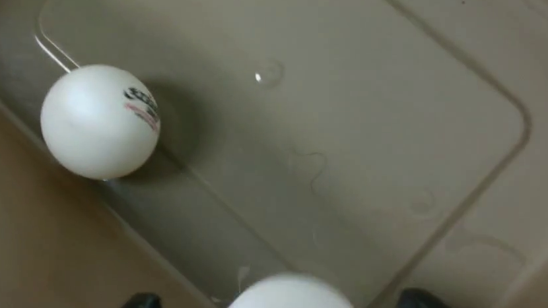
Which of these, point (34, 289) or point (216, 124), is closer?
point (34, 289)

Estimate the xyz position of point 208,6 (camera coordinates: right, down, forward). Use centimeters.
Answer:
(-2.6, -5.8, 23.9)

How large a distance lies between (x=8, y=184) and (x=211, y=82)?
0.083 meters

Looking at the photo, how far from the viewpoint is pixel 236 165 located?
0.754 feet

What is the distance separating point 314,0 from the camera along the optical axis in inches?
9.25

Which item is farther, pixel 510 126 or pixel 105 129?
pixel 510 126

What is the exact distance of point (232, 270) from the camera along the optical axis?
0.734 ft

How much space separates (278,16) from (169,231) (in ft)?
0.308

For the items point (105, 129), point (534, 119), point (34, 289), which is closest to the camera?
point (34, 289)

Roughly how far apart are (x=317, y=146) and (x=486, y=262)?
0.074 metres

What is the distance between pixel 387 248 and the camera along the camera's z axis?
0.725 ft

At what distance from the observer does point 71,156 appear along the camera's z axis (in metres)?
0.195

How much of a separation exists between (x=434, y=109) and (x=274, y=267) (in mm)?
84

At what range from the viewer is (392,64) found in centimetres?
22.9

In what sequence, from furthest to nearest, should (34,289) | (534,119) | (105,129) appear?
1. (534,119)
2. (105,129)
3. (34,289)

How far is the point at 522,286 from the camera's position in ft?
0.704

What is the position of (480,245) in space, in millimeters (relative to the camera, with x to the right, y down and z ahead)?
(75, 33, 218)

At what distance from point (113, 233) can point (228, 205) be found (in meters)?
0.044

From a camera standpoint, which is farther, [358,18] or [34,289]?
[358,18]

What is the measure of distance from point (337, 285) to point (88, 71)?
0.382ft

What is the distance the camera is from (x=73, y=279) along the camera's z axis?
0.177 m

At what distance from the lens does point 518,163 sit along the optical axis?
0.221m

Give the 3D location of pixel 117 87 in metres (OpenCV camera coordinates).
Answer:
(-0.051, -0.022, 0.196)
